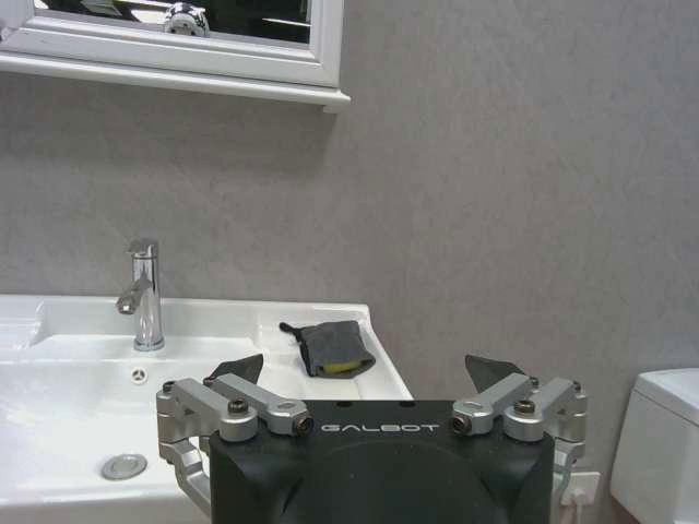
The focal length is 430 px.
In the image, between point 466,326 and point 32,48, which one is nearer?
point 32,48

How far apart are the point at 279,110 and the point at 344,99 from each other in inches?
6.14

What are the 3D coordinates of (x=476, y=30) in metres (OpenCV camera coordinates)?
(0.251, -0.444, 0.799)

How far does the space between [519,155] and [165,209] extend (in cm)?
70.1

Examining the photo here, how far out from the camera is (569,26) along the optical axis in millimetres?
827

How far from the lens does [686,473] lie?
0.891 meters

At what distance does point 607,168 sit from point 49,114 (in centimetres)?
108.1

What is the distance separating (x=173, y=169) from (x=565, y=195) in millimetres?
792

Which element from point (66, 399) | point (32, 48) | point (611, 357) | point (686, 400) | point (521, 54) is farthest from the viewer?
point (611, 357)

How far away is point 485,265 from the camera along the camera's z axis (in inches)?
35.76

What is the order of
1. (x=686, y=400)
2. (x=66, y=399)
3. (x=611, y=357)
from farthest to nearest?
(x=611, y=357), (x=686, y=400), (x=66, y=399)

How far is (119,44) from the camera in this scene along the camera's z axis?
1.993 ft

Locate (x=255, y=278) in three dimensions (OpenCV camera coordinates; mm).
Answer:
(-173, 28, 831)

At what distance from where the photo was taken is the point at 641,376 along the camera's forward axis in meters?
1.014

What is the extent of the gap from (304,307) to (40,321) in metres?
0.466

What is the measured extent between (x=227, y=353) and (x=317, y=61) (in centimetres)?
51.6

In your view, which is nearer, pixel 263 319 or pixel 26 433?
pixel 26 433

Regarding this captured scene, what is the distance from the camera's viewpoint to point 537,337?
968mm

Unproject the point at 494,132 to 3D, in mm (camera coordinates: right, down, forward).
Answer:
(300, -264, 849)

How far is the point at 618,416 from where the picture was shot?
3.439ft

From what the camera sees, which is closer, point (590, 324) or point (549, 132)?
point (549, 132)

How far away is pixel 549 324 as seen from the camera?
96.6 centimetres

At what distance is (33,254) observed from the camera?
0.754m
